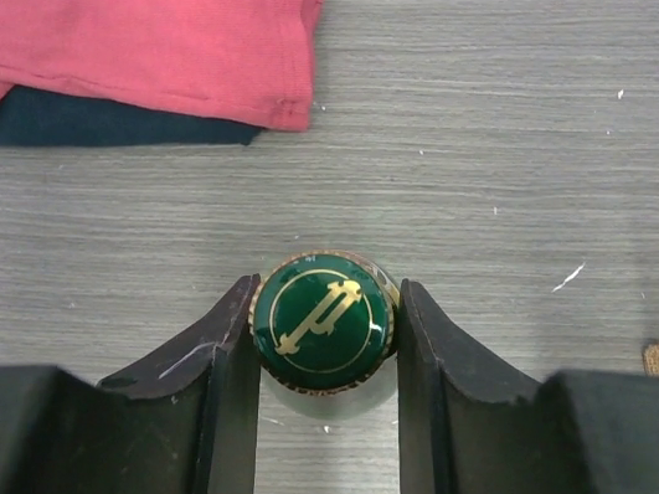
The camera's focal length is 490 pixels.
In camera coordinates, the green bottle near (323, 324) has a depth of 12 cm.
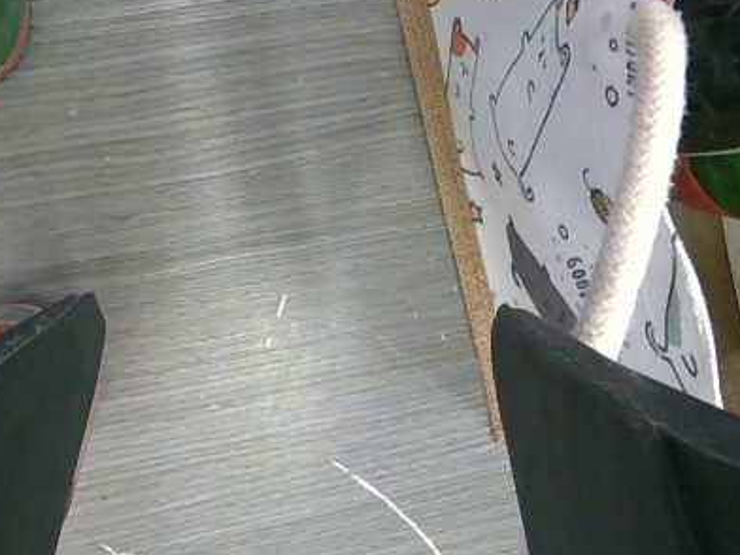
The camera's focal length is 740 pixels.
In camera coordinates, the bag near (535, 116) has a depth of 23 cm.
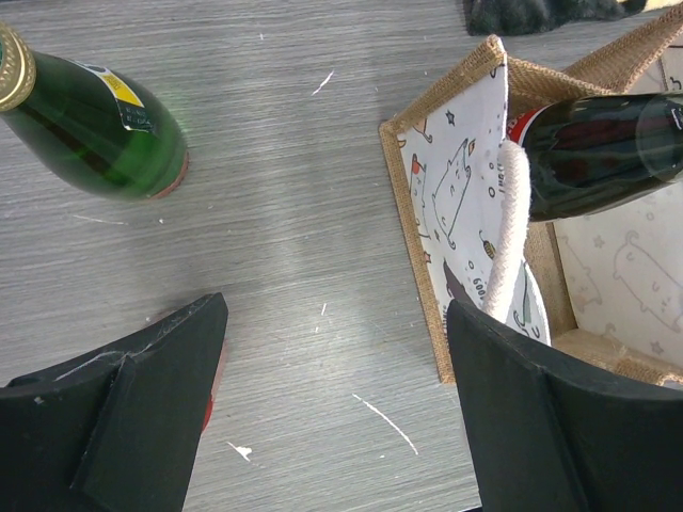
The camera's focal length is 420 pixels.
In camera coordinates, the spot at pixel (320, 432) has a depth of 34 cm.
